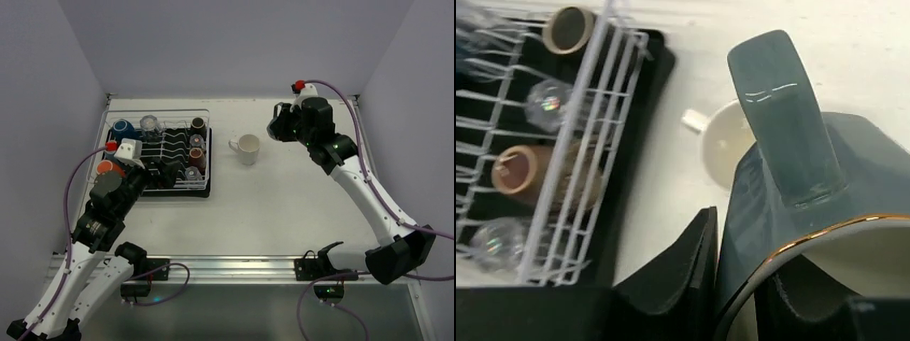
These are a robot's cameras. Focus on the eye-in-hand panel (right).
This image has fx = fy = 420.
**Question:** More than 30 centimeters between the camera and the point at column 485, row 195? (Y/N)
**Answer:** Y.

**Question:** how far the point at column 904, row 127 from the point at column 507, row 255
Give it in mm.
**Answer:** 379

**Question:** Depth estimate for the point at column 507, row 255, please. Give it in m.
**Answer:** 0.383

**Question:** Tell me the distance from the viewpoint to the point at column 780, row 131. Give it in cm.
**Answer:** 8.5

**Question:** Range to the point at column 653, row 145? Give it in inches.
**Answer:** 19.3

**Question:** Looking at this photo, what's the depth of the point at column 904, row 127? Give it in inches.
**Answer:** 15.2

